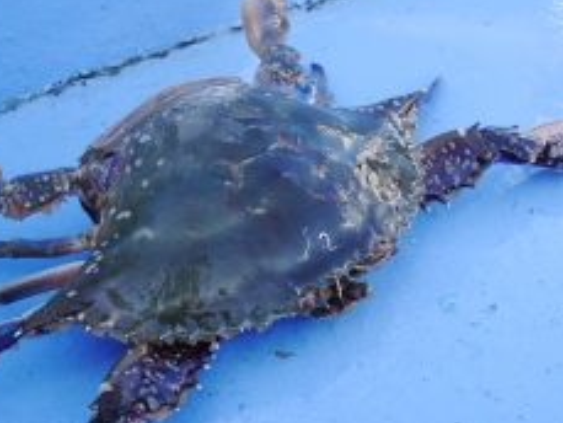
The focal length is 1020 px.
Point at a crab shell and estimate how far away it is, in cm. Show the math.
Position in the image: (234, 212)
Edges: (38, 325), (411, 143)
Span in pixels = √((411 − 38)² + (325 − 143)²) = 415 px
True span ≈ 14.0 cm
Depth = focal length × true span / span in pixels = 1020 × 14.0 / 415 = 34.4 cm
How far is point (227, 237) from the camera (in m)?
0.33
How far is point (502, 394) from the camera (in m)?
0.34
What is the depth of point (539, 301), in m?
0.37
